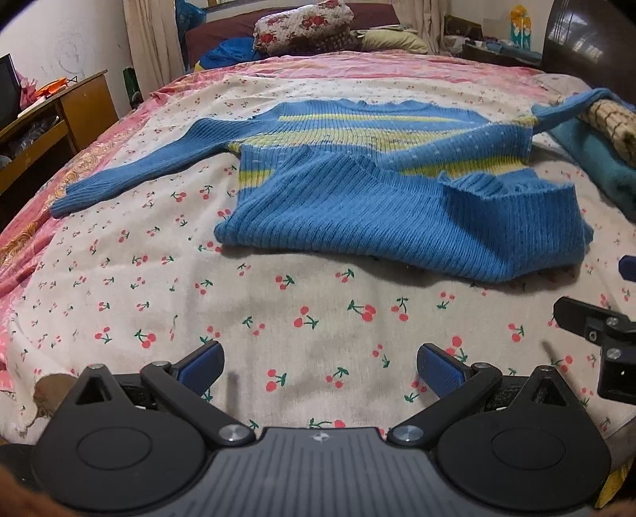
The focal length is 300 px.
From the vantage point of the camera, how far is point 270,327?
0.604 feet

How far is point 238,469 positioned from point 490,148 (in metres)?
0.331

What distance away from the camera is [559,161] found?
0.960ft

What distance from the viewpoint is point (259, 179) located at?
27.3cm

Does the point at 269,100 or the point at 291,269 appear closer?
the point at 291,269

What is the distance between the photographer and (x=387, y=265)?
0.679 feet

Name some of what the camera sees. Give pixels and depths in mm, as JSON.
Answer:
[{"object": "small blue knit sweater", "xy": [358, 207], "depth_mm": 219}, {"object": "cherry-print bedsheet", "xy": [278, 318], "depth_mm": 187}]

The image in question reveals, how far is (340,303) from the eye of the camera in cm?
19.0

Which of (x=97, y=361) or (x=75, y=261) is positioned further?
(x=75, y=261)

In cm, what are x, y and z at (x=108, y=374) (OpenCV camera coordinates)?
(-7.0, 3.2, 7.5)

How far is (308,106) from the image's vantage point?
396 millimetres

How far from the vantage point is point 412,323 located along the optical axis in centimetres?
18.1

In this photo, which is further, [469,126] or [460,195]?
[469,126]

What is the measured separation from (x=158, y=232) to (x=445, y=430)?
0.275 m

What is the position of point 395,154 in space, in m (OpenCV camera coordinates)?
(0.076, -0.122, 0.274)

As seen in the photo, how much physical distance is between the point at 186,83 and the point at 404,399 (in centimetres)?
124.8

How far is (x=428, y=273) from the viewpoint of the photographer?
200mm

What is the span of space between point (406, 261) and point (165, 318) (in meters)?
0.172
